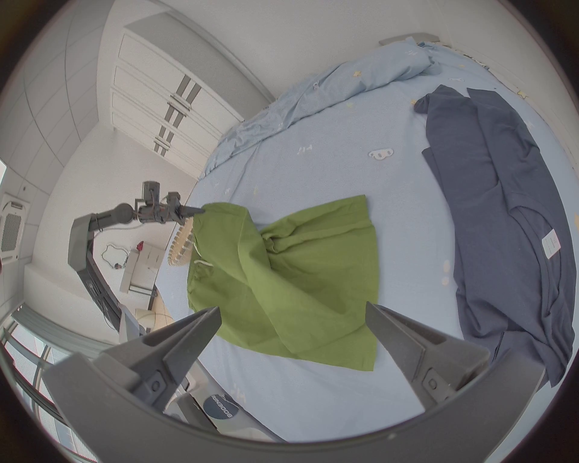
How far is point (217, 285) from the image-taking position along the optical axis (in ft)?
1.276

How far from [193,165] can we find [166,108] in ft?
3.025

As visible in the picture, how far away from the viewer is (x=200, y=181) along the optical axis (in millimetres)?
1183

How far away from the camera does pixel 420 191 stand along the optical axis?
0.198 meters

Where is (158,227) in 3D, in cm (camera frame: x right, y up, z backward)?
(-256.6, 8.6, -252.5)

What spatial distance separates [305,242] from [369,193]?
0.145 m

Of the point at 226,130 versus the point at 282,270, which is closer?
the point at 282,270

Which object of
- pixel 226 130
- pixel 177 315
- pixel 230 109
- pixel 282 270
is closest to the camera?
pixel 282 270

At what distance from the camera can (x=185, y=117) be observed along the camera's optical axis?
113.9 cm

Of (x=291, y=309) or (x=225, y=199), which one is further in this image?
(x=225, y=199)

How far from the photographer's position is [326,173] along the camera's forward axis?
1.107 ft

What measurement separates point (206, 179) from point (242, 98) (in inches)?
32.51

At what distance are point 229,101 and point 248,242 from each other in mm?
1385

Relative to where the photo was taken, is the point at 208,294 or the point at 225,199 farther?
the point at 225,199

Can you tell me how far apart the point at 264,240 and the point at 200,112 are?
5.086 feet

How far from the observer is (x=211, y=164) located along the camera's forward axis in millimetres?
1026

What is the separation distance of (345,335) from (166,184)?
3251 millimetres

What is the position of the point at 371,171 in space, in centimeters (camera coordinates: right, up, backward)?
(16.0, 11.6, -26.7)

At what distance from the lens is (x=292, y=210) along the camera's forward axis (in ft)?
1.158

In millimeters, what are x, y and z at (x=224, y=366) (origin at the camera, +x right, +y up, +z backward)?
(-148, -311, -275)

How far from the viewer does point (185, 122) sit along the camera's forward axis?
1.198m

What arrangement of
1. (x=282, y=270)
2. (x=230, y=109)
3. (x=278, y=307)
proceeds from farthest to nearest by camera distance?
(x=230, y=109) → (x=282, y=270) → (x=278, y=307)

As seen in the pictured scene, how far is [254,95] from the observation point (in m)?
1.215
